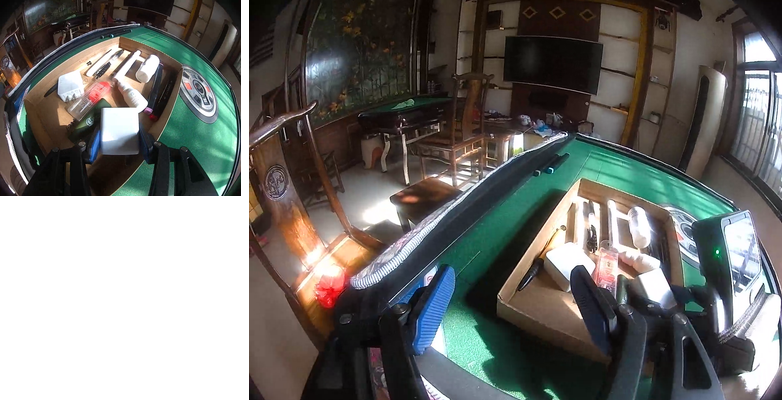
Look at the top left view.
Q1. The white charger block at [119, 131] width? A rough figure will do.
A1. ~43 millimetres.

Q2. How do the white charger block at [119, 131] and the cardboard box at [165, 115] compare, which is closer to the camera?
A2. The white charger block.

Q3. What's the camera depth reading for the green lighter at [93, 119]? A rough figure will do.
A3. ~122 millimetres.

